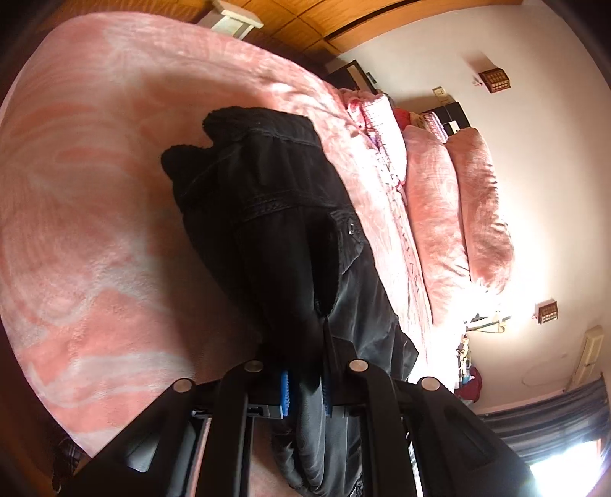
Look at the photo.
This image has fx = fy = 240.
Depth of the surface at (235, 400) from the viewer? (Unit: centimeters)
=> 6 centimeters
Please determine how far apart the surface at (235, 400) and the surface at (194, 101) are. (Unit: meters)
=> 0.22 meters
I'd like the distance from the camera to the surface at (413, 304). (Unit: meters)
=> 0.51 meters
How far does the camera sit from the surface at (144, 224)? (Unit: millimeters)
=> 114 millimeters
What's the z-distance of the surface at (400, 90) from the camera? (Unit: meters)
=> 1.45 meters
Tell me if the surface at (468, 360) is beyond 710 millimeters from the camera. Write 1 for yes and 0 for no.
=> 1
